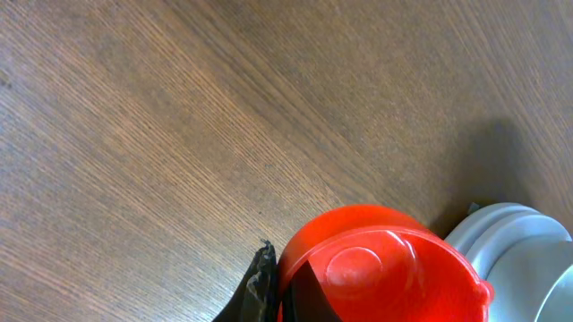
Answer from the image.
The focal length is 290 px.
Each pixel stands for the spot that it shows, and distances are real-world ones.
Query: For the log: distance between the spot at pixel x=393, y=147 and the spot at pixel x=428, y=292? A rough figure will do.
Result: about 16 cm
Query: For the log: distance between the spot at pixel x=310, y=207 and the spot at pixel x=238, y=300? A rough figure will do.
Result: about 17 cm
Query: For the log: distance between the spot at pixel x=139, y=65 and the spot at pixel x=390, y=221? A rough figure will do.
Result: about 17 cm
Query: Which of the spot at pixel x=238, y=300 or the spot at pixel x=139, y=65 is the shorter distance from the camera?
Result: the spot at pixel x=238, y=300
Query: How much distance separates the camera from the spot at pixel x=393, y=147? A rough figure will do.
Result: about 24 cm
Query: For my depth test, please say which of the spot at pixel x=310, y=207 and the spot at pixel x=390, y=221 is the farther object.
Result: the spot at pixel x=310, y=207
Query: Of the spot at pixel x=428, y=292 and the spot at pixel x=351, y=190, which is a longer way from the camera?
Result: the spot at pixel x=351, y=190
